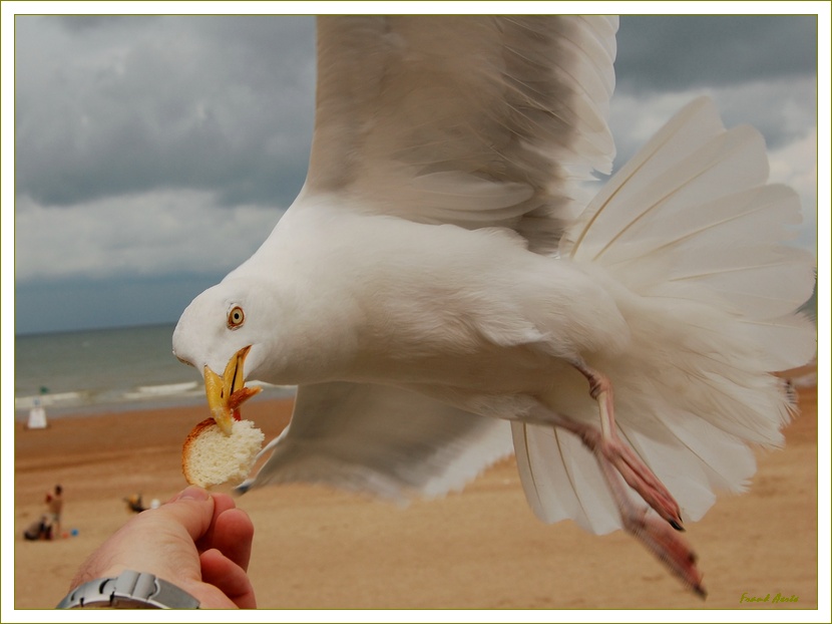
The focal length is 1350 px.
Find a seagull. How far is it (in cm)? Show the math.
Position in the image: (514, 282)
Opposite edges: (279, 222), (810, 357)
Size in the image = sqrt((810 - 279)^2 + (357 - 222)^2) = 548 px
True size ≈ 34.8 cm
Distance from the camera = focal length * true size / size in the image = 1350 * 34.8 / 548 = 85.7 cm
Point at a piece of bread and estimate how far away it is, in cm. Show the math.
Position in the image: (220, 452)
Opposite edges: (182, 469), (263, 435)
Size in the image = sqrt((263 - 182)^2 + (469 - 435)^2) = 88 px
True size ≈ 4.8 cm
Distance from the camera = focal length * true size / size in the image = 1350 * 4.8 / 88 = 73.6 cm
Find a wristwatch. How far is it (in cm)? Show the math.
Position in the image: (128, 594)
Opposite edges: (58, 603), (197, 600)
Size in the image = sqrt((197 - 58)^2 + (603 - 600)^2) = 139 px
True size ≈ 6.9 cm
Distance from the camera = focal length * true size / size in the image = 1350 * 6.9 / 139 = 67.0 cm
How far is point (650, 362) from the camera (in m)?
0.910
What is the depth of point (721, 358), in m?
0.902
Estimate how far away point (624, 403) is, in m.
0.933
